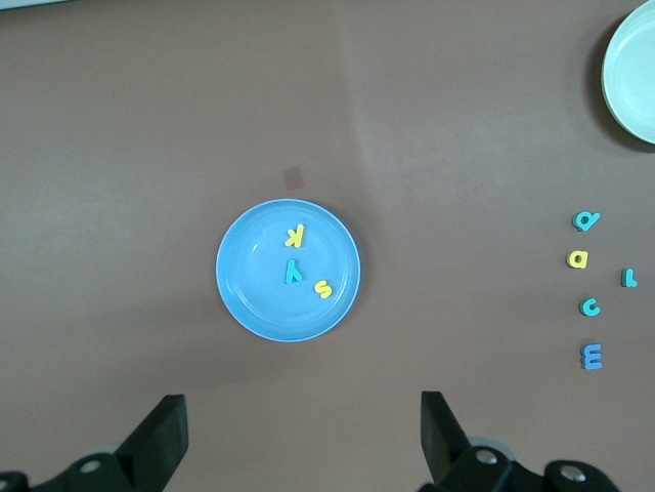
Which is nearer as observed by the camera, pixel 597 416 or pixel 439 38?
pixel 439 38

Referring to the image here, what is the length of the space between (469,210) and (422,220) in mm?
68

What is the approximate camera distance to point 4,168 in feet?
1.84

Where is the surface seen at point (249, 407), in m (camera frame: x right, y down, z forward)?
(-0.121, 0.232, 0.585)

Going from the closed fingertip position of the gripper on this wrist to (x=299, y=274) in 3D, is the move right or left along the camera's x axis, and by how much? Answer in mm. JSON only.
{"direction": "left", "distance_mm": 34}

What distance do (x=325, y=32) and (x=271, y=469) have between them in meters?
0.64

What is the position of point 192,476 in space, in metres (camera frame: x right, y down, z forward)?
(-0.208, 0.341, 0.595)

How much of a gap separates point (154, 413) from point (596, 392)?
0.65 metres

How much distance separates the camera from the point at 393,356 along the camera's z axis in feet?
1.89

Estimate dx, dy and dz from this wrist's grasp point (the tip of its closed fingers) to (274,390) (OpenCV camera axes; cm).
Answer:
(-7.2, 14.3, 41.9)

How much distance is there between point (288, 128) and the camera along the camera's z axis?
1.814 ft

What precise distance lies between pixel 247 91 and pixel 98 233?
293 mm

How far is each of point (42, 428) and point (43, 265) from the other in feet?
0.81

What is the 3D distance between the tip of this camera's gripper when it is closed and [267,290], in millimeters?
408

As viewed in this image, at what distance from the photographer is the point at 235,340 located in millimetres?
578

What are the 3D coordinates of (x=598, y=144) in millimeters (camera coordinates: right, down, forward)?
(375, -149, 551)

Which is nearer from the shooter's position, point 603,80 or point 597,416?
point 603,80

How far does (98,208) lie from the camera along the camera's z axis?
564 mm

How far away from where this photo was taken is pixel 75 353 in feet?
1.91

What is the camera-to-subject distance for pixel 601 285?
566 millimetres

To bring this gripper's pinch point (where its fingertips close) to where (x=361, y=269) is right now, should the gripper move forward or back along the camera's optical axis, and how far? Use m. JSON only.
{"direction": "forward", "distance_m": 0.404}

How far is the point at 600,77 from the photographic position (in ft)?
1.78

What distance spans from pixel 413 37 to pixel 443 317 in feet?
1.29

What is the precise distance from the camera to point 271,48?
0.54 metres
